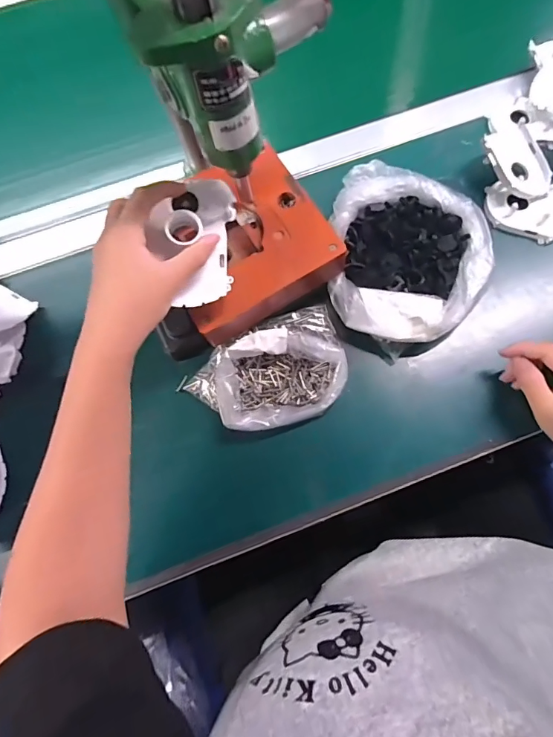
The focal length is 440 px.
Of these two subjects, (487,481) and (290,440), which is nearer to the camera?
(290,440)

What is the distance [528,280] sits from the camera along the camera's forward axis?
42.6cm

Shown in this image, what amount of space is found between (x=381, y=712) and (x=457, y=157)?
1.671 feet

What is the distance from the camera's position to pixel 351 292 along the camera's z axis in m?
0.406

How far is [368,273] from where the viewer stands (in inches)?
16.40

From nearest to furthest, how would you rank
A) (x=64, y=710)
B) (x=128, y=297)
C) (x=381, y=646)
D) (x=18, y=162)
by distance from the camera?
(x=64, y=710) → (x=381, y=646) → (x=128, y=297) → (x=18, y=162)

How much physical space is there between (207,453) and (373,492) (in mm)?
166

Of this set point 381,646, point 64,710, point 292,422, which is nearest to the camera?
point 64,710

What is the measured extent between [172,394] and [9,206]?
107.3 cm

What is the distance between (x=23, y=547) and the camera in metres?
0.310

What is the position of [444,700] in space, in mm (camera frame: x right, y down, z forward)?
(89, 171, 242)

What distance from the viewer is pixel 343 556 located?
22.55 inches

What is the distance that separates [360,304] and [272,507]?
0.214 meters

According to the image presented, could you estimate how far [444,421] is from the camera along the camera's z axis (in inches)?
16.89

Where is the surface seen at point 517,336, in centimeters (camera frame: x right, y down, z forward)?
(24.3, -3.3, 42.0)

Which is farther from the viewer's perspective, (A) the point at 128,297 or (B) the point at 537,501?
(B) the point at 537,501

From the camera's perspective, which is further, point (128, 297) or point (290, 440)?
point (290, 440)

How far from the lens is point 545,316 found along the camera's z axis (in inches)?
16.53

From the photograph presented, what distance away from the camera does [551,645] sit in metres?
0.240

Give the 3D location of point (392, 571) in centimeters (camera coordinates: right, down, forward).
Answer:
(9.7, 16.3, 37.1)

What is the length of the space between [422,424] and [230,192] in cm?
28.5

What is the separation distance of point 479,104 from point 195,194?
15.41 inches

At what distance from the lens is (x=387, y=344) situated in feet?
1.356
